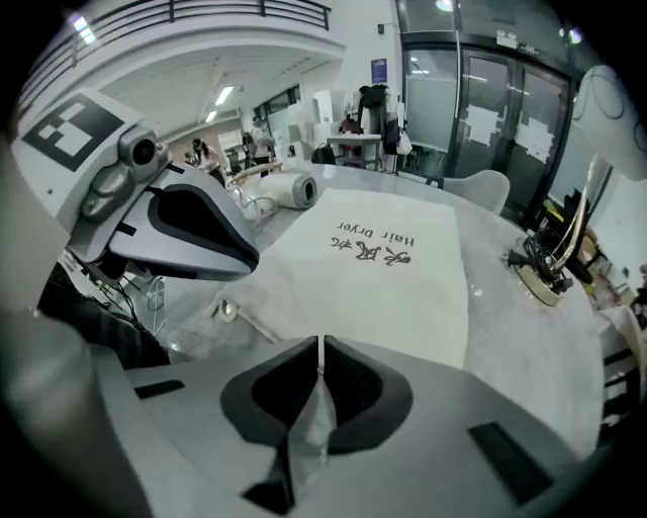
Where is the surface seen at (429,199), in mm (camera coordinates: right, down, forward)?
(267, -160, 321)

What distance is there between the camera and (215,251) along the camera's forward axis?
0.10 m

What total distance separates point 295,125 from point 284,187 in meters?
3.91

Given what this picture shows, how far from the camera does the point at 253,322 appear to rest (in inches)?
5.89

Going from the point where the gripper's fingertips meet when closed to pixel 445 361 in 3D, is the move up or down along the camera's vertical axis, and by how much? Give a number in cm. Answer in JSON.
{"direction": "down", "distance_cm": 3.7}

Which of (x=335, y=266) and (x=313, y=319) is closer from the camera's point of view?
(x=313, y=319)

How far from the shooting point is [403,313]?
0.14m

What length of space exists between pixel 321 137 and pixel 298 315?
3462 mm

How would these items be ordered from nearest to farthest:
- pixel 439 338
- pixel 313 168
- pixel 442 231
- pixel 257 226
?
pixel 439 338 → pixel 442 231 → pixel 257 226 → pixel 313 168

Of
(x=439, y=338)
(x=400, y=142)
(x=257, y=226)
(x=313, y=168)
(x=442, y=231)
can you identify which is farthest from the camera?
(x=400, y=142)

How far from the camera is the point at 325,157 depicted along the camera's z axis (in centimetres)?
185.4

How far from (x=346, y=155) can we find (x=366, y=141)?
738mm

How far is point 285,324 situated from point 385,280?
0.11 meters

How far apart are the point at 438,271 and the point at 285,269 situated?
18.5 centimetres

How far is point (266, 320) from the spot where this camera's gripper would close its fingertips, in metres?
0.06

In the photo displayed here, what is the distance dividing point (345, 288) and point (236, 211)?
12.8 centimetres

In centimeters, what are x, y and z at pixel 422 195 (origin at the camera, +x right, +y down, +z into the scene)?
(25.9, -17.6, 33.8)

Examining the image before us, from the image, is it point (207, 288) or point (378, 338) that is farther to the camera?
point (207, 288)

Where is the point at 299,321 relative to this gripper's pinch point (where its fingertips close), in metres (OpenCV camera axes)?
(-0.015, 0.002, 0.034)

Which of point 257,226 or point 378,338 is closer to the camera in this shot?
point 378,338

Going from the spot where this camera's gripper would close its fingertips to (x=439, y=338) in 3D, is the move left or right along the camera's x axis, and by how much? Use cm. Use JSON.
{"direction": "right", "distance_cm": 12.1}

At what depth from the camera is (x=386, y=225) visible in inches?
8.22

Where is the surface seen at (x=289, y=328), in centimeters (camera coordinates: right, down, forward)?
(-3.1, 6.1, 13.7)

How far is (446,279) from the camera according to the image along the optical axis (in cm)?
15.0

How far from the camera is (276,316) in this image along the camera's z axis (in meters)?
0.15

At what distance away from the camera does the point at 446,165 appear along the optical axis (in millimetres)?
1860

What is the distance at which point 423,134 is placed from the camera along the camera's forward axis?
185.4 cm
